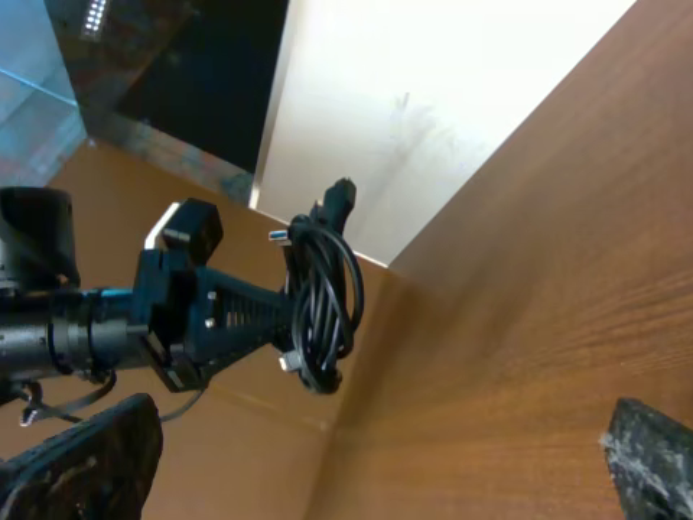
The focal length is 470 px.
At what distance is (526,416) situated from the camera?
0.375m

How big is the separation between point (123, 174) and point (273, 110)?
0.466 metres

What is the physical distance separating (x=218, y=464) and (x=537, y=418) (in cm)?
74.2

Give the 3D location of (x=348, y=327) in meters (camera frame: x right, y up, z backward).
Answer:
(0.002, -0.039, -0.271)

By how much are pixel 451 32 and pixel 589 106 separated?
21.6 cm

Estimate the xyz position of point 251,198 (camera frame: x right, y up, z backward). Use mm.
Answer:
(-221, 146, -1137)

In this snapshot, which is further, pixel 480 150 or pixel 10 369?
pixel 480 150

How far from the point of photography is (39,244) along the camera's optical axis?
0.321 m

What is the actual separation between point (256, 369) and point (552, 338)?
2.444 feet

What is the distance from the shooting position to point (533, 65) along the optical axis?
599 mm

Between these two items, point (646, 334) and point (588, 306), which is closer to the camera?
point (646, 334)

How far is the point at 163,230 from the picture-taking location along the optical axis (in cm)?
36.5

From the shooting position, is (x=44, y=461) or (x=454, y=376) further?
(x=454, y=376)

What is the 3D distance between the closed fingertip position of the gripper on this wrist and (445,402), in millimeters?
469

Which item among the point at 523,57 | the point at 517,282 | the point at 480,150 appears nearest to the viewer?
the point at 517,282

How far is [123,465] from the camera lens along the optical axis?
3.43 inches

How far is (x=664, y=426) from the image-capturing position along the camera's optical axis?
0.074 metres

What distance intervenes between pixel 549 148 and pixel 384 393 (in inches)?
17.96

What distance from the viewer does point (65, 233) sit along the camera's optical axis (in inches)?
13.24

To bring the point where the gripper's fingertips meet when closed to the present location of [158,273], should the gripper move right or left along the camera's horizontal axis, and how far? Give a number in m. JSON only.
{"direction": "left", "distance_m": 0.128}

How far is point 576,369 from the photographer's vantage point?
33.7cm

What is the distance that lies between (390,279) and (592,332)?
0.768 metres

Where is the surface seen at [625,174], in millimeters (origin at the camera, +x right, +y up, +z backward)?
(238, 73, -377)

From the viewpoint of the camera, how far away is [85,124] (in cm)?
113.5

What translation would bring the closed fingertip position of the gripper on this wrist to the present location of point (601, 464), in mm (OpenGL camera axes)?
(151, -93, -184)

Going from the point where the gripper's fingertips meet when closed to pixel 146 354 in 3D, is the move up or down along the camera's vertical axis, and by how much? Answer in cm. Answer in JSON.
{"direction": "down", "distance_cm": 2.5}

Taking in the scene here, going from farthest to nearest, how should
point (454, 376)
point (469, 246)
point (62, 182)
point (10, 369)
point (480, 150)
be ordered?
point (62, 182), point (480, 150), point (469, 246), point (454, 376), point (10, 369)
